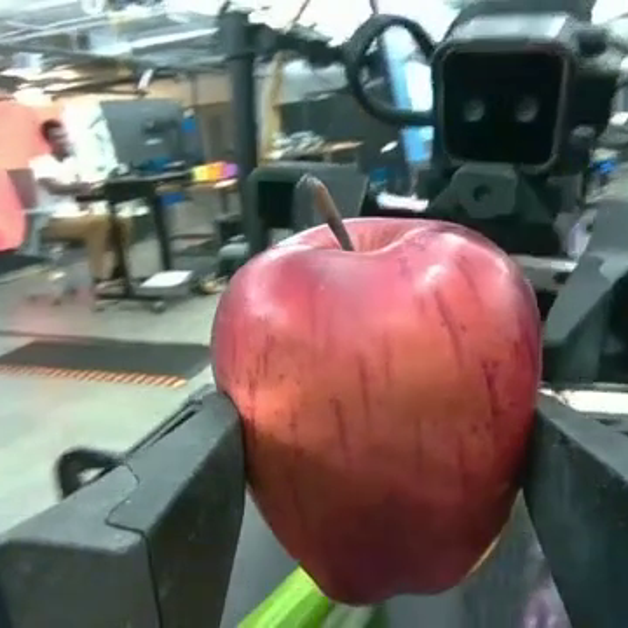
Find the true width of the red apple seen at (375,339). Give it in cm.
5.0

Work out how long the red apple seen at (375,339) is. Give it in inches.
2.8

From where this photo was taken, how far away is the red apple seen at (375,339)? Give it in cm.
8.6

